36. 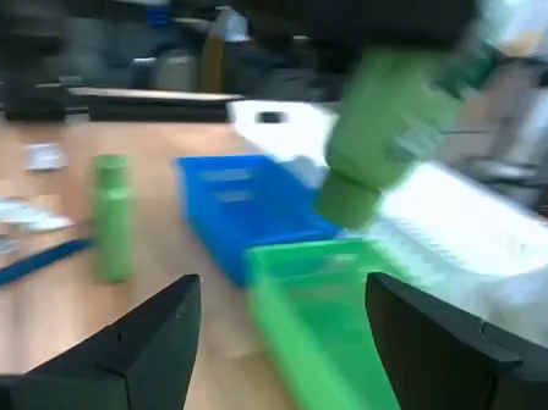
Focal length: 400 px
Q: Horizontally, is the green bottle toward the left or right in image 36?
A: left
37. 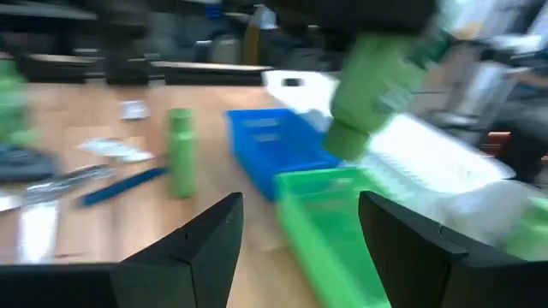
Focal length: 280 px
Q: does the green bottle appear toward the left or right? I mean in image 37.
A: left
